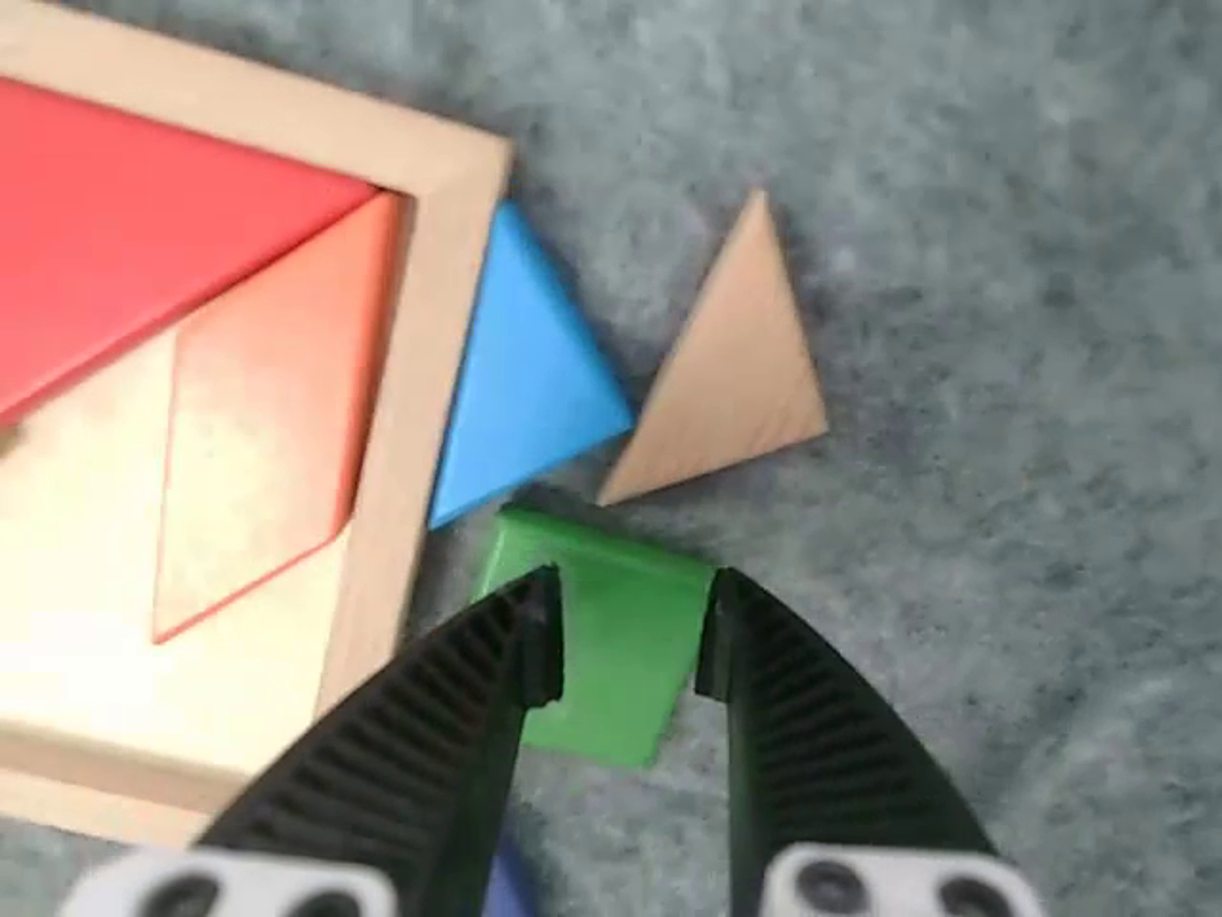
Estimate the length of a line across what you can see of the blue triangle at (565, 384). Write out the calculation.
True size: about 2.3 cm
Edge pixels: (462, 362), (624, 398)
Apparent size = sqrt((624 - 462)^2 + (398 - 362)^2) = 166 px
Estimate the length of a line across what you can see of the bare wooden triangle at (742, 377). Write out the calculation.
True size: about 2.4 cm
Edge pixels: (674, 343), (825, 420)
Apparent size = sqrt((825 - 674)^2 + (420 - 343)^2) = 169 px
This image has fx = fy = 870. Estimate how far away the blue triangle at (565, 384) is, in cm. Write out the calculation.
Distance = focal length * true size / apparent size = 870 * 2.3 / 166 = 12.1 cm
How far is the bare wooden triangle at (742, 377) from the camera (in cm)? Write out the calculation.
Distance = focal length * true size / apparent size = 870 * 2.4 / 169 = 12.4 cm
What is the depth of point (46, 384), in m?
0.118
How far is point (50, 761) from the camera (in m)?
0.140
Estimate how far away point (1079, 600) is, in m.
0.135
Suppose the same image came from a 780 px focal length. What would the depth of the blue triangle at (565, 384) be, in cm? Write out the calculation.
Distance = focal length * true size / apparent size = 780 * 2.3 / 166 = 10.8 cm
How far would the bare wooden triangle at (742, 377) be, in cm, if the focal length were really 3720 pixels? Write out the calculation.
Distance = focal length * true size / apparent size = 3720 * 2.4 / 169 = 52.8 cm
